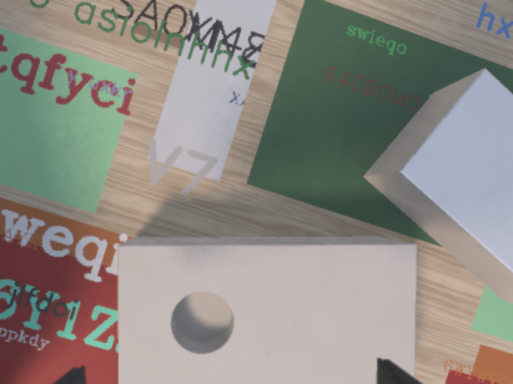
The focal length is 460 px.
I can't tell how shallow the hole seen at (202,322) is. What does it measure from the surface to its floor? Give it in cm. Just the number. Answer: 2
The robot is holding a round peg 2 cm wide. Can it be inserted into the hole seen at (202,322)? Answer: Yes
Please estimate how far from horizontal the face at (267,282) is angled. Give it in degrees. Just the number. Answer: 0
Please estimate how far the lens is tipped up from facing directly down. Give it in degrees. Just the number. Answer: 7
